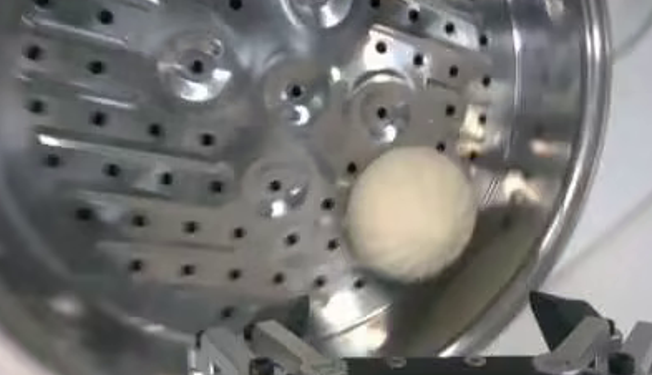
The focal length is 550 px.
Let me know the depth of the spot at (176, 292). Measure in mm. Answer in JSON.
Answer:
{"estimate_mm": 294}
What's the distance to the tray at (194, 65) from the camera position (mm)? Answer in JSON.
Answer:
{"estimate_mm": 273}
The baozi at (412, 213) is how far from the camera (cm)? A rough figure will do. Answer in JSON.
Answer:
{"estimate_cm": 30}
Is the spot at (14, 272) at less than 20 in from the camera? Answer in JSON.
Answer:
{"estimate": true}
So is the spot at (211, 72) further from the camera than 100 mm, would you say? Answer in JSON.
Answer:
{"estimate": true}
